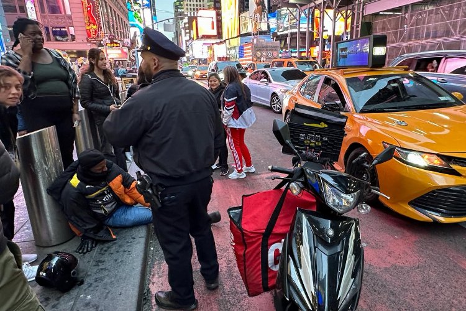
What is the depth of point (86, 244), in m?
3.107
